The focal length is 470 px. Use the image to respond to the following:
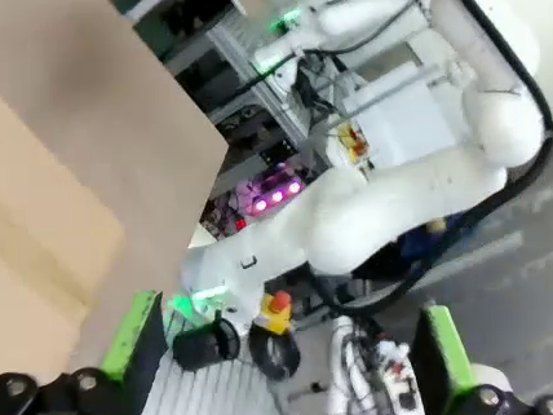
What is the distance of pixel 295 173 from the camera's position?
2.374 meters

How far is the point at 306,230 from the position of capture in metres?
0.810

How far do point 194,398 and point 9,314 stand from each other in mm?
527

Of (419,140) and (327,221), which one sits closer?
(327,221)

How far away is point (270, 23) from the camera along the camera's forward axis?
2.149m

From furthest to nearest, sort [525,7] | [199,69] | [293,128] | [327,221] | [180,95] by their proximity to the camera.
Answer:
[525,7] > [199,69] > [293,128] > [180,95] > [327,221]

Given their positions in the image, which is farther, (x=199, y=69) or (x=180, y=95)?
(x=199, y=69)

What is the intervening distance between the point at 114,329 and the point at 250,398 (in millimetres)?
458

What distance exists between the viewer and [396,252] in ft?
8.965

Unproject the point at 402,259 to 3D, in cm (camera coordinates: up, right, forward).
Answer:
(-30.9, 75.2, 271.9)

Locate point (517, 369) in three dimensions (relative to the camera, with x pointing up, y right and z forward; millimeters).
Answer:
(-914, 1362, 2299)

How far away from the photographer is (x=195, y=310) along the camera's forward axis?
0.899 metres

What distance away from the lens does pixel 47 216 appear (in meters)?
0.448

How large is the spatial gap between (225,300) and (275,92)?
1092 millimetres

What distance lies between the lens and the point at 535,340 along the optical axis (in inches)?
90.72

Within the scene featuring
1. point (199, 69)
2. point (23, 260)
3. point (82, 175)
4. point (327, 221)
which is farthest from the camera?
point (199, 69)

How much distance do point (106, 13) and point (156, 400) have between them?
2.439ft

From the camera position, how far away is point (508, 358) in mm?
2374

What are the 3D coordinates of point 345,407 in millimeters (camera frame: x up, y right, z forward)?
(-464, 163, 1014)

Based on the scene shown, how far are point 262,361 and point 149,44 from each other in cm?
176.8

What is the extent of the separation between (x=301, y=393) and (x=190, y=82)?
1712 mm

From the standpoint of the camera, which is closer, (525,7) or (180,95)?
(180,95)

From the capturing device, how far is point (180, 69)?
1773 mm
